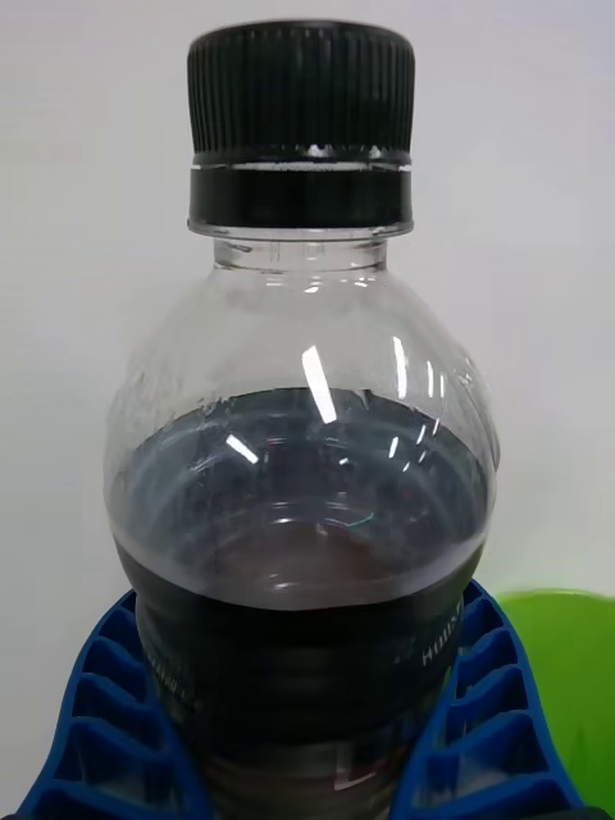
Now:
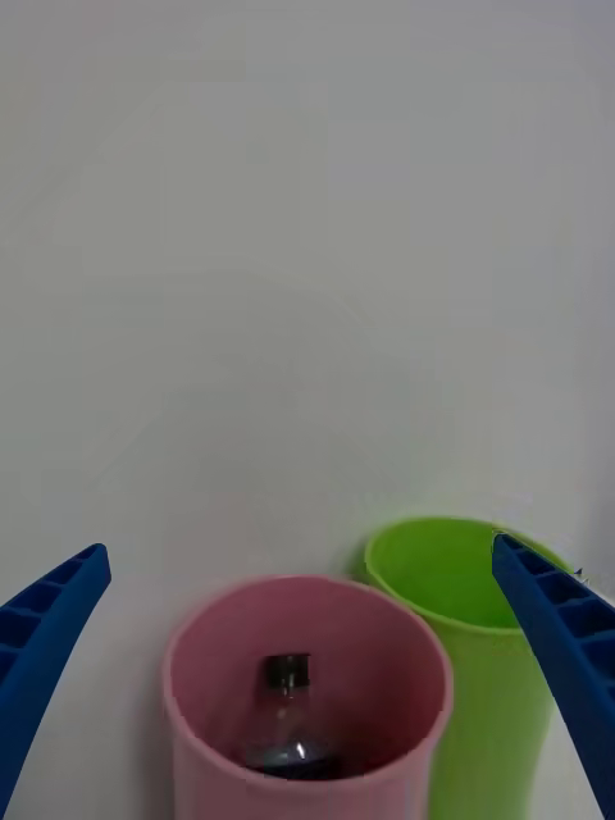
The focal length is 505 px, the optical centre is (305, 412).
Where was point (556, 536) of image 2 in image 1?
out of view
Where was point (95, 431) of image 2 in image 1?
out of view
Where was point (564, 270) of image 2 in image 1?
out of view
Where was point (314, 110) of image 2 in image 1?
out of view
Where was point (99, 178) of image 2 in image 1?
out of view
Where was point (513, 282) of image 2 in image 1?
out of view
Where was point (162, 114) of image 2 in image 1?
out of view
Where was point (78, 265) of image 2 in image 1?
out of view
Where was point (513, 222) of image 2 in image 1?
out of view
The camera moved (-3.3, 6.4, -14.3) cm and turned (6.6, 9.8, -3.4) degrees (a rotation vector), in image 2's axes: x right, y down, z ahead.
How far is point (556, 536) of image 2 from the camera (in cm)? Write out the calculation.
In image 1: out of view, so can't triangulate
Depth ≈ 70.4 cm
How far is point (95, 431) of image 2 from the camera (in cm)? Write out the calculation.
In image 1: out of view, so can't triangulate
Depth ≈ 27.7 cm
